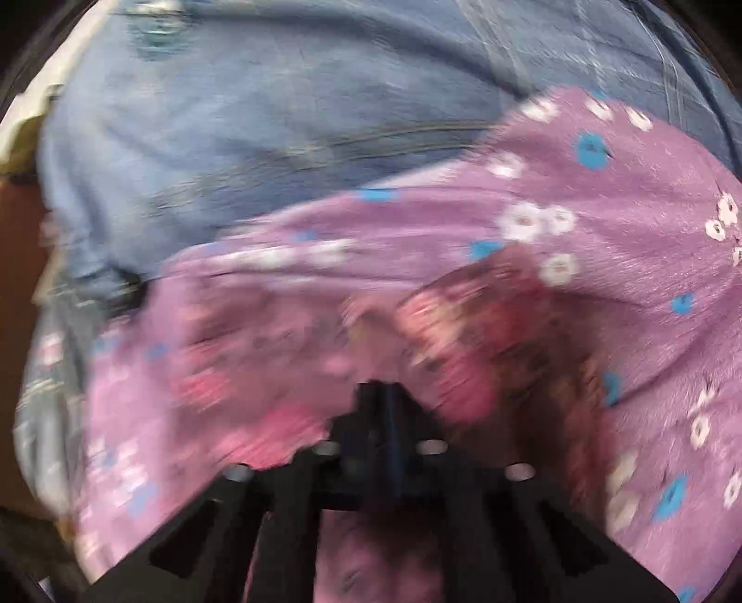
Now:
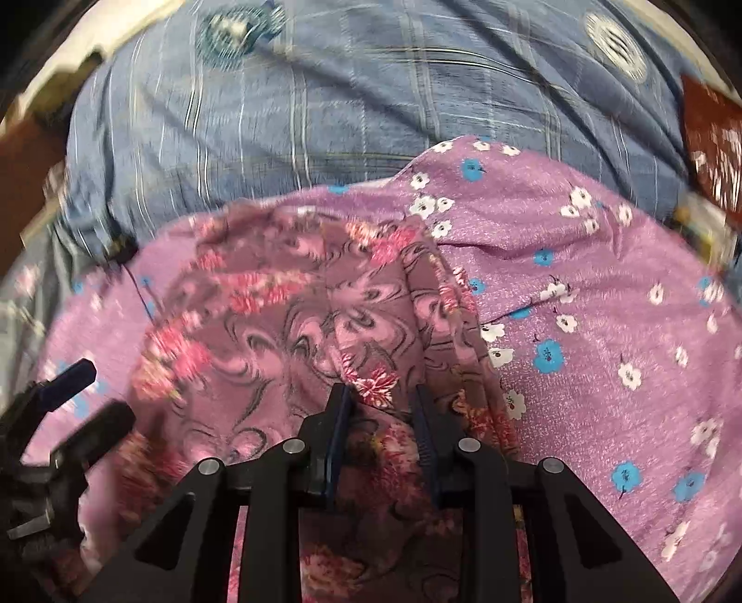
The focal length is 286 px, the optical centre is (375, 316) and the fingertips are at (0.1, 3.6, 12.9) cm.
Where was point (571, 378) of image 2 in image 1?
[683, 514]
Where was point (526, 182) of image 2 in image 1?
[668, 179]
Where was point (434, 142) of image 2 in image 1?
[517, 98]
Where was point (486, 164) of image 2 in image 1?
[612, 143]
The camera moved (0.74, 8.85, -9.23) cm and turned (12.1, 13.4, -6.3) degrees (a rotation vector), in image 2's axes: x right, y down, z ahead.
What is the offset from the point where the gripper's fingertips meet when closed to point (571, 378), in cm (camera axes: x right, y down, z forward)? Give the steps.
Match in image 1: (683, 514)
Lens distortion: too large to triangulate
Estimated depth ≈ 14.6 cm
Right of the camera ≈ 12.3 cm
Down from the camera ≈ 3.9 cm
From the fingertips = (right, down, depth) - fingertips = (12.3, 3.9, 14.6) - (0.1, 3.6, 12.9) = (12.2, 0.3, 1.7) cm
Is that point where the fingertips would close? no
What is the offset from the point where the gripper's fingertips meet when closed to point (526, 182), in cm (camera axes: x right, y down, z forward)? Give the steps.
Match in image 1: (668, 179)
Lens distortion: large, but it mostly cancels out here
Corrected for the turn = (668, 179) rotated by (-12.1, -13.4, 6.3) degrees = (551, 286)
Shift in y = 286 - 182 = 104 px
Pixels from centre = 286 - 316 = -30 px
Depth = (focal length × move down - pixels from centre × move ahead) / shift = (286 × 8.85 - (-30) × (-9.23)) / 104 = (2531.1 - 276.9) / 104 = 2254.2 / 104 = 21.7 cm
Right of the camera ≈ 14.0 cm
Down from the camera ≈ -12.4 cm
From the fingertips = (right, down, depth) - fingertips = (14.0, -12.4, 21.7) - (0.1, 3.6, 12.9) = (13.9, -16.0, 8.8) cm
Is that point where the fingertips would close? no
